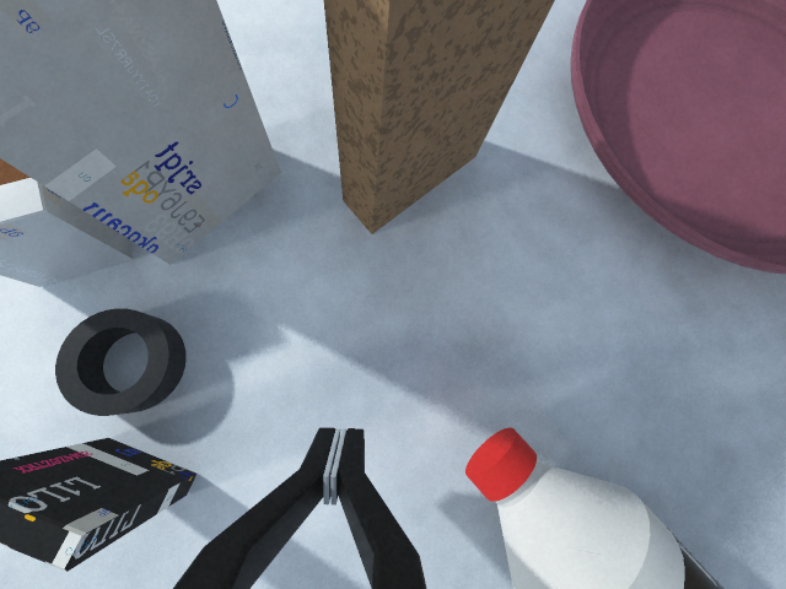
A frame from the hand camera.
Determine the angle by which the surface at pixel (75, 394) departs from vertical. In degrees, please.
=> 90
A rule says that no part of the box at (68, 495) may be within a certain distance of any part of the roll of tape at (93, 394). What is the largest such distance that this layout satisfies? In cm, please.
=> 1.2
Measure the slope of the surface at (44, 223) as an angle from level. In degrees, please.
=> 90
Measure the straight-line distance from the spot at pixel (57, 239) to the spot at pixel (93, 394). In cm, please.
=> 7.3
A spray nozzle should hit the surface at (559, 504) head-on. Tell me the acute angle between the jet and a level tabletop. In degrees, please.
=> 55
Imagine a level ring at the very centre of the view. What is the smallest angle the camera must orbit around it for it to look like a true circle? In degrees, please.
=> 14
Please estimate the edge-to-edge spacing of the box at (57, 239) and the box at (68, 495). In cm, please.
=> 8.9
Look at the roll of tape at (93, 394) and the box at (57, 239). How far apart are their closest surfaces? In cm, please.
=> 3.1
